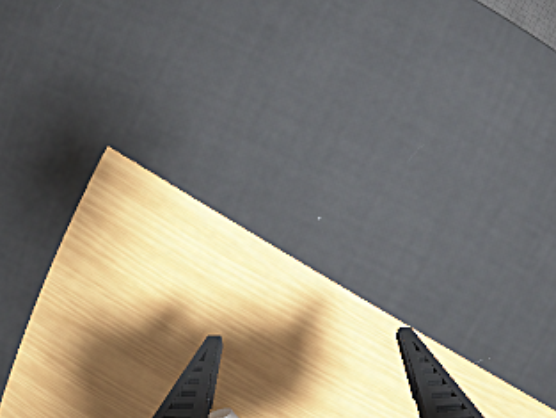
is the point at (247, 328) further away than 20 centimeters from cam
Yes

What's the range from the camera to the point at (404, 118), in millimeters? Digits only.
226

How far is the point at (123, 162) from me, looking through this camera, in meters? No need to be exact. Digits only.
0.23

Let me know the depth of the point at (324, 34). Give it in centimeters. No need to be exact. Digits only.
22

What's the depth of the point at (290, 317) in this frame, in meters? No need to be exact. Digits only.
0.24

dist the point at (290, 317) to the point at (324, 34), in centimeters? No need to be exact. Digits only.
14

